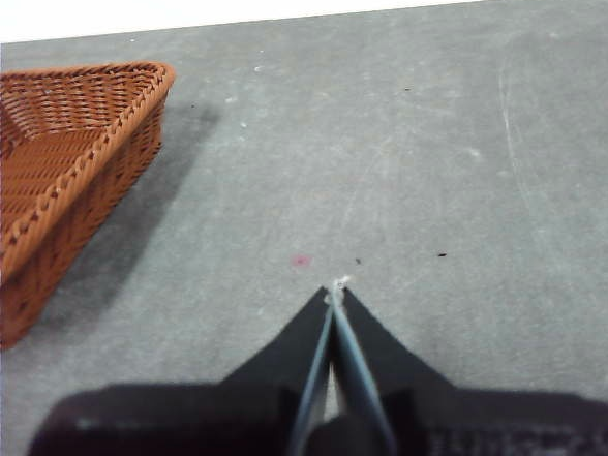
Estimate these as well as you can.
- Measure the gap from the fingertips to the brown wicker basket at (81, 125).
- 39.6 cm
